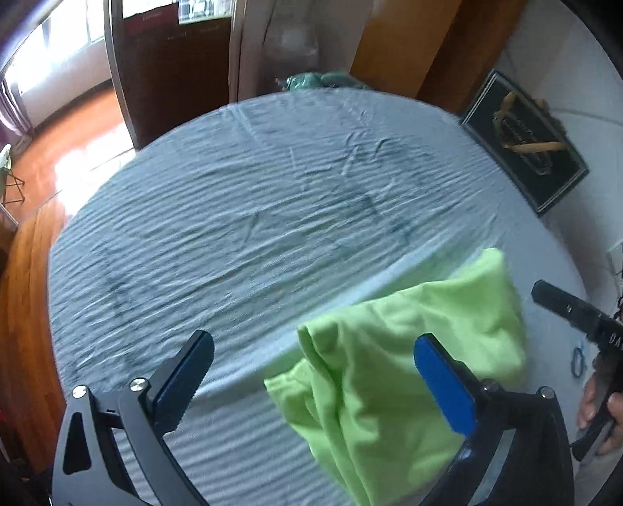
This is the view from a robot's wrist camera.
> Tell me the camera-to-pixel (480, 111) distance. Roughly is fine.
35 cm
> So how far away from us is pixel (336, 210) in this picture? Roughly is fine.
22 cm
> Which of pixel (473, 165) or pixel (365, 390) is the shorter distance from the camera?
Pixel (365, 390)
